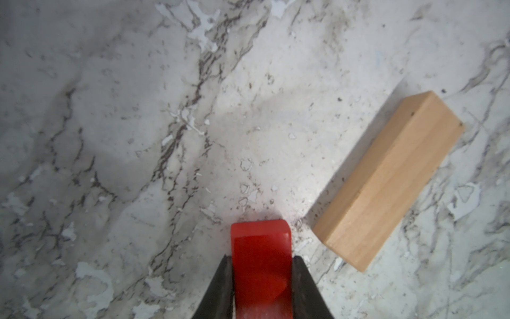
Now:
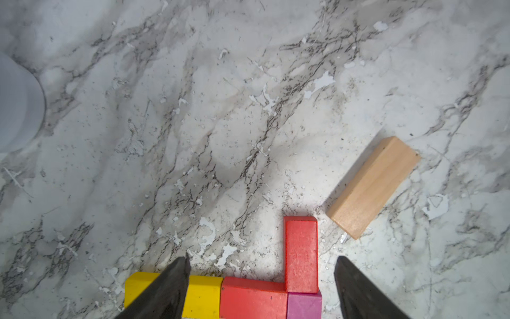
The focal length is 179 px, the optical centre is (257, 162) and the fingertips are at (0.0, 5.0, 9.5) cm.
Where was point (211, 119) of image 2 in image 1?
[69, 56]
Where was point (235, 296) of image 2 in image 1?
out of view
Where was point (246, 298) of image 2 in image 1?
out of view
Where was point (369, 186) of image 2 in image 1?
[386, 182]
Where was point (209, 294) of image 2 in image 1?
out of view
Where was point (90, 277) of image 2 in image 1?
out of view
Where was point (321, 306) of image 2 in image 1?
out of view
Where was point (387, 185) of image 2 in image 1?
[413, 178]
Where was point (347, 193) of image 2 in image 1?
[350, 197]
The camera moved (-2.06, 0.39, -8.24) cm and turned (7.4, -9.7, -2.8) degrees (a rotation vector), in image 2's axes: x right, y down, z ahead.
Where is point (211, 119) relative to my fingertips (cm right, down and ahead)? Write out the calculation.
Same point in image 1: (69, 56)
Lens distortion: small
Without the rotation = (69, 56) rotated by (-7.4, 9.7, 2.8) degrees = (136, 90)
Parallax in x = 136 − 211 = -75 px
Pixels from centre = 136 − 257 = -121 px
Depth = (focal length × move right − pixels from centre × move ahead) / parallax = (179 × (-2.06) − (-121) × (-8.24)) / (-75) = (-368.74 − 997.04) / (-75) = -1365.78 / (-75) = 18.2 cm
Right of the camera ≈ -4.7 cm
Down from the camera ≈ -4.1 cm
From the fingertips = (right, down, depth) − fingertips = (-4.7, -4.1, 18.2) − (0.0, 5.0, 9.5) = (-4.7, -9.1, 8.7) cm
Would the fingertips close on that exact spot? no
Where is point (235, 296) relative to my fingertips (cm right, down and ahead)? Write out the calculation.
Same point in image 1: out of view, so can't triangulate
Depth ≈ 16.2 cm
Right of the camera ≈ -2.0 cm
Down from the camera ≈ 11.3 cm
From the fingertips = (right, down, depth) − fingertips = (-2.0, 11.3, 16.2) − (0.0, 5.0, 9.5) = (-2.0, 6.3, 6.7) cm
Would the fingertips close on that exact spot? no
